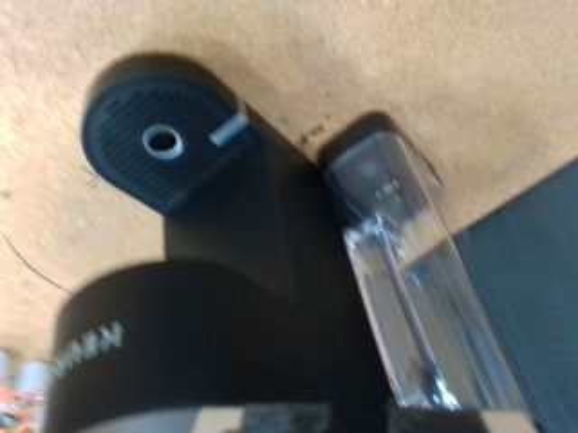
the surface at x=427, y=331-the surface at x=349, y=233 closer to camera: surface at x=427, y=331
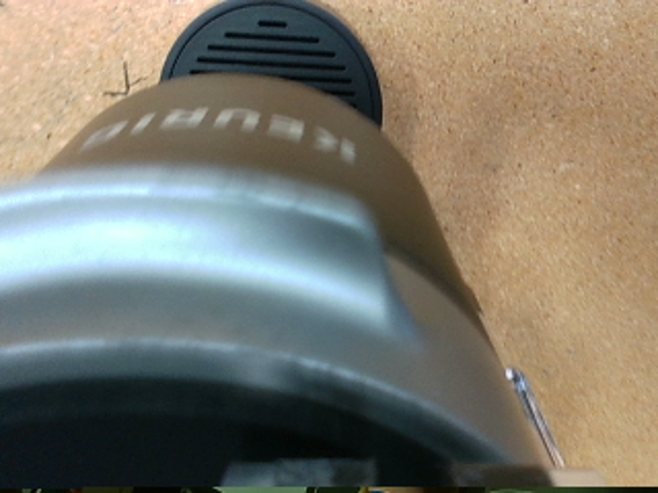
the surface at x=169, y=58-the surface at x=609, y=305 closer to camera: surface at x=169, y=58
